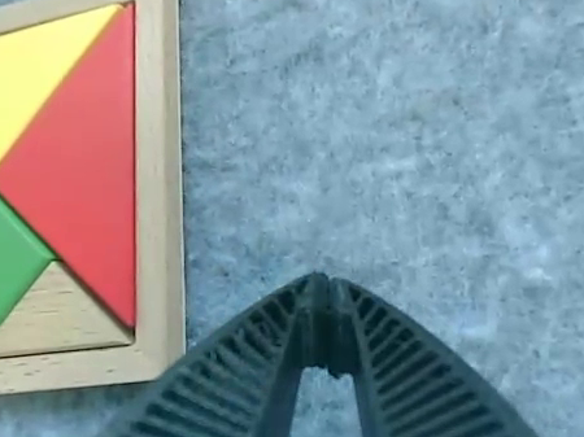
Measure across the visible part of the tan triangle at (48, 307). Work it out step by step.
Real size ≈ 2.2 cm
Endpoints: (45, 269), (53, 351)
Size in pixels = √((53 - 45)² + (351 - 269)²) = 82 px
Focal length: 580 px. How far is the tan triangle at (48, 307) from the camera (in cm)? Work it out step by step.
Depth = focal length × real size / size in pixels = 580 × 2.2 / 82 = 15.6 cm
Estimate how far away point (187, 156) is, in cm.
17.0
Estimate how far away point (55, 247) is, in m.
0.161
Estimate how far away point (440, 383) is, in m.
0.093
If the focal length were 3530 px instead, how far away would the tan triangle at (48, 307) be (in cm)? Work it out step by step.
Depth = focal length × real size / size in pixels = 3530 × 2.2 / 82 = 94.7 cm
